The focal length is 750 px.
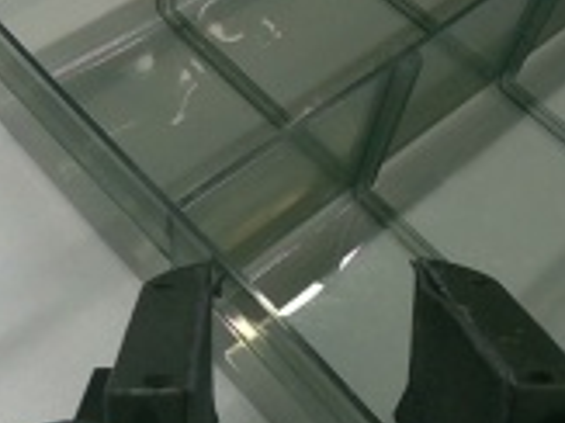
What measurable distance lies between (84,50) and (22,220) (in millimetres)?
43

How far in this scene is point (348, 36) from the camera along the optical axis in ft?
0.602

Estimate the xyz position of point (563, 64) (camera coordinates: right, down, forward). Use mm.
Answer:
(67, -35, 185)

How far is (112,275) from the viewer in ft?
0.473

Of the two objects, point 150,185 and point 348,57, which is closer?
point 150,185

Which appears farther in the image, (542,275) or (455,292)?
(542,275)

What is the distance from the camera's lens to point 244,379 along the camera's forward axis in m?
0.133

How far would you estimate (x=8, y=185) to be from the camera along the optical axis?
0.152 metres

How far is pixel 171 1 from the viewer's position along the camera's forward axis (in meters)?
0.175

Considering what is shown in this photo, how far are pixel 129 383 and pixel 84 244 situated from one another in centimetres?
8.1

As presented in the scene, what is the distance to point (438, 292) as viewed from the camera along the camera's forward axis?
89 mm

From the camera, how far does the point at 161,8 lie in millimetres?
175

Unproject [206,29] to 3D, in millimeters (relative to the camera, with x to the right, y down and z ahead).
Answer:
(-18, -42, 178)

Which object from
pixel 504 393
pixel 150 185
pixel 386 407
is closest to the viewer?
pixel 504 393

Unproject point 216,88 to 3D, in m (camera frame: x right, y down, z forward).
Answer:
(-0.015, -0.027, 0.170)

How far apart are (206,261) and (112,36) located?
9.7 centimetres

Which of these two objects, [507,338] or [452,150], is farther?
[452,150]

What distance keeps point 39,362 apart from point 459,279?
0.080 m

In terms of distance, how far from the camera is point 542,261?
0.155 meters

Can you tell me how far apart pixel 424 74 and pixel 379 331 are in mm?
49

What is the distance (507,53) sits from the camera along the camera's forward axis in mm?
170

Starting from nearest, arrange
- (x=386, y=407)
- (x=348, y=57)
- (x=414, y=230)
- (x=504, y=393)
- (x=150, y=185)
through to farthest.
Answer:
(x=504, y=393), (x=150, y=185), (x=386, y=407), (x=414, y=230), (x=348, y=57)

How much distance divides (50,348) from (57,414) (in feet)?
0.042
